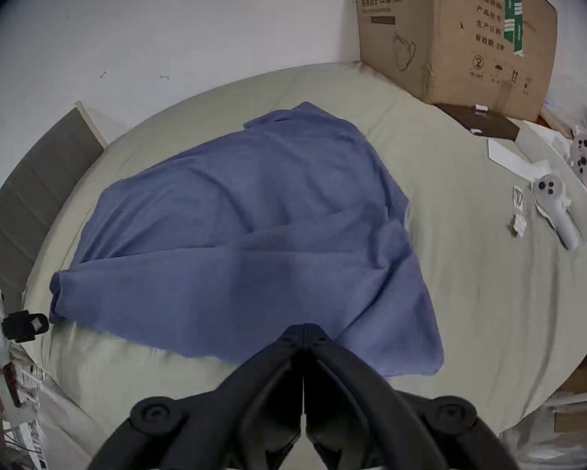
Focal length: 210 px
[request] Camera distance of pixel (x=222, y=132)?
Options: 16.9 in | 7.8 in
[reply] 16.9 in
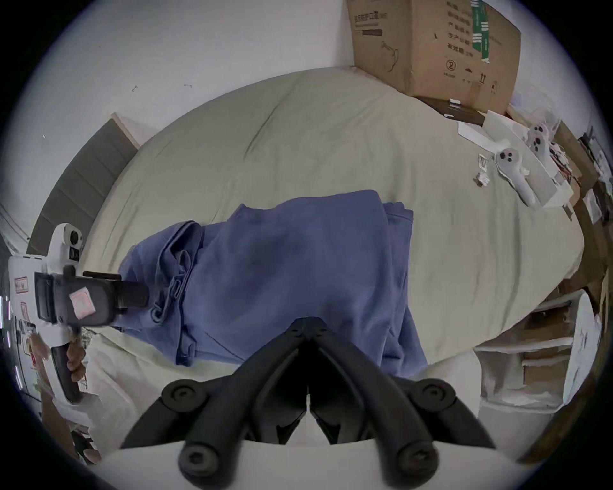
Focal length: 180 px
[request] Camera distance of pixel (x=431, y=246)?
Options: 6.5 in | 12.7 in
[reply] 6.5 in
